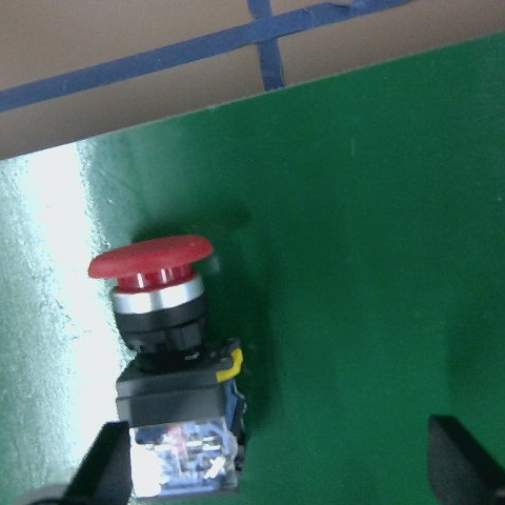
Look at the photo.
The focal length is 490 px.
Work out how far the gripper fingertips are from the red button. Answer in millimeters.
roughly 68 mm

